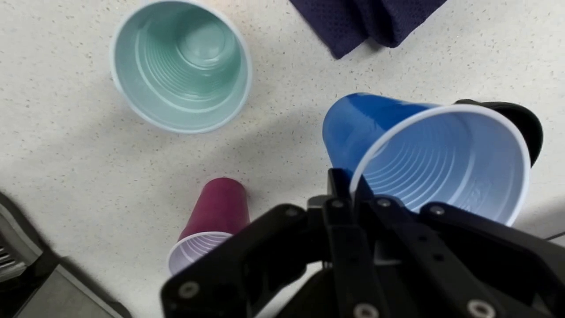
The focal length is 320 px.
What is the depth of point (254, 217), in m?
0.442
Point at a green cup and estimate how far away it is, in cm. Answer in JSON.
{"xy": [181, 56], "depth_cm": 31.3}
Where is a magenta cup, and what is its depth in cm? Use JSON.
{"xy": [218, 219], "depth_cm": 31.4}
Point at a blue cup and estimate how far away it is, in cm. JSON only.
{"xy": [432, 153], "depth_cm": 20.9}
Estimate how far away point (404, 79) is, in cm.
36.5
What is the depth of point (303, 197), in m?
0.433
